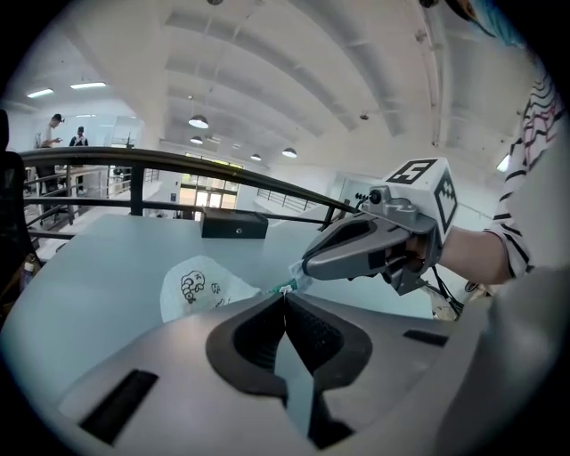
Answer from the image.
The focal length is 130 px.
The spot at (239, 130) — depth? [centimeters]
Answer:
477.1 centimeters from the camera.
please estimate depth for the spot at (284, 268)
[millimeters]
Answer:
395 millimeters.
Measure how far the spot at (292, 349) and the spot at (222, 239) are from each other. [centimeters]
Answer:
Looks like 39.0 centimeters.
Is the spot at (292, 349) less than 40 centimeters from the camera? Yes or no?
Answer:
Yes.
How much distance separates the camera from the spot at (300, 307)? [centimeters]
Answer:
About 8.4 centimeters.
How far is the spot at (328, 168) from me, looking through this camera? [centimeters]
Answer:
The camera is 521.4 centimeters from the spot at (328, 168).
